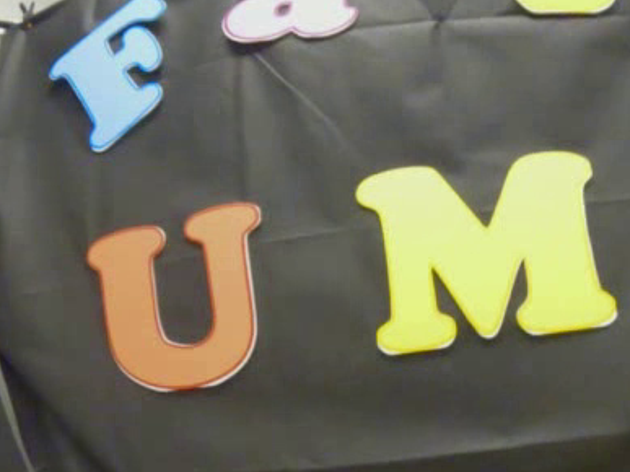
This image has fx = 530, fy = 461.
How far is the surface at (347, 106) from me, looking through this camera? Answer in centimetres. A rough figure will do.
roughly 82 centimetres

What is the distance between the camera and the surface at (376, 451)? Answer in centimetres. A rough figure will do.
roughly 70 centimetres

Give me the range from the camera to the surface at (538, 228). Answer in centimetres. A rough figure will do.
roughly 71 centimetres

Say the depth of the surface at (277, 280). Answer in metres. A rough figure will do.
roughly 0.79 metres

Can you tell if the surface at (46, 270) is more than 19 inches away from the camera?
yes

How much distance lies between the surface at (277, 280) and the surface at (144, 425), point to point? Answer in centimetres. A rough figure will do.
roughly 36 centimetres

